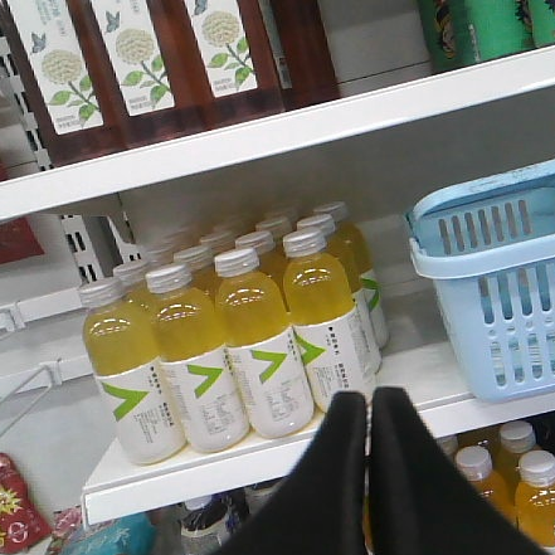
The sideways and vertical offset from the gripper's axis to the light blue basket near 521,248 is 0.130 m right and 0.090 m down.
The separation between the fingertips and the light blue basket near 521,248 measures 0.404 m.
